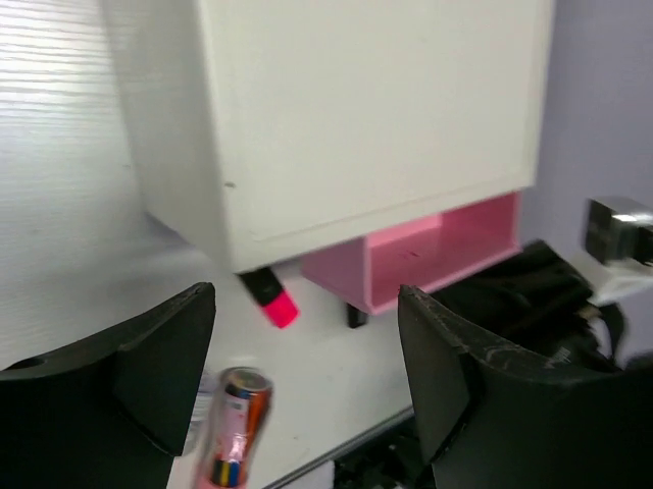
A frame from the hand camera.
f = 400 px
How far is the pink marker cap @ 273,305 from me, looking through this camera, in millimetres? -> Roughly 357 millimetres from the viewpoint.
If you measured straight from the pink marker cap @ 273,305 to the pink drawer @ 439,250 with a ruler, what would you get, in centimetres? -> They're about 15.0 centimetres apart.
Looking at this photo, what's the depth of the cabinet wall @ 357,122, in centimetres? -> It's about 18.1 centimetres away.
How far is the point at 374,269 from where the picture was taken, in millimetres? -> The camera is 273 millimetres from the point at 374,269.
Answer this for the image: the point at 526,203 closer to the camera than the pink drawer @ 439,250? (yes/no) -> no
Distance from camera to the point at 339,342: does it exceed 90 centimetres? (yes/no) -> no
